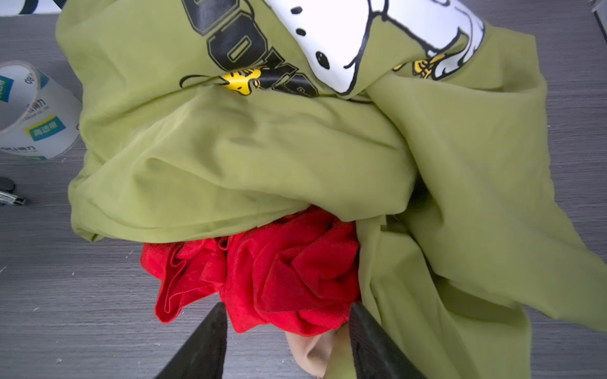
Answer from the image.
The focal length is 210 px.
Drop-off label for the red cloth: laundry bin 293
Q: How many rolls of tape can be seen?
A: There is one roll of tape.
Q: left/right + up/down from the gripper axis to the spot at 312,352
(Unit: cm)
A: 1.7 centimetres right and 7.4 centimetres down in the gripper frame.
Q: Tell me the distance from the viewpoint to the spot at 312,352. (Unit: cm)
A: I'd say 14.8 centimetres.
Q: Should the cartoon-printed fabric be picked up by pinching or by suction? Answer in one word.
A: Pinching
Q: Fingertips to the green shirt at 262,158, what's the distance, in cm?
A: Estimated at 7.8 centimetres.
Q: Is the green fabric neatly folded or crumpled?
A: crumpled
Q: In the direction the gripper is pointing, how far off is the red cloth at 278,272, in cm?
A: The red cloth at 278,272: 3.1 centimetres.
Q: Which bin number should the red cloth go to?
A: laundry bin 293
